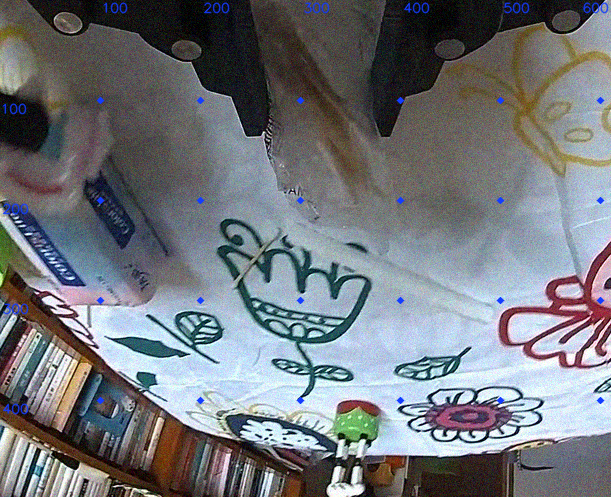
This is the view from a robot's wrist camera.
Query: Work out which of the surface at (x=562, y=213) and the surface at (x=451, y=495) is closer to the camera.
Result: surface at (x=562, y=213)
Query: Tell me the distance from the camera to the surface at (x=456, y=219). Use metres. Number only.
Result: 0.194
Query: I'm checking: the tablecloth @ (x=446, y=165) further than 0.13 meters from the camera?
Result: Yes
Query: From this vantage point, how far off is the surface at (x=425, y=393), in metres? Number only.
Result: 0.331
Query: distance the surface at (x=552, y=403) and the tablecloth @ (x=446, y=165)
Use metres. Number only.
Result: 0.300
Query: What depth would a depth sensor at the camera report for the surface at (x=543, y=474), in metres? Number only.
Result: 2.527
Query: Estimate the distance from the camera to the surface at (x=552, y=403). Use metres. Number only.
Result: 0.318
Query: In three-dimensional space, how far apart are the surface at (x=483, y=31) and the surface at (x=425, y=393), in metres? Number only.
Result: 0.323
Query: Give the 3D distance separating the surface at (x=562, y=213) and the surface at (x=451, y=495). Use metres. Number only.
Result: 4.693
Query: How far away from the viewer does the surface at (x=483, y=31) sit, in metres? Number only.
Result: 0.069
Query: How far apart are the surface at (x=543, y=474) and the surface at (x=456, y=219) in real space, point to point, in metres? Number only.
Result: 3.578
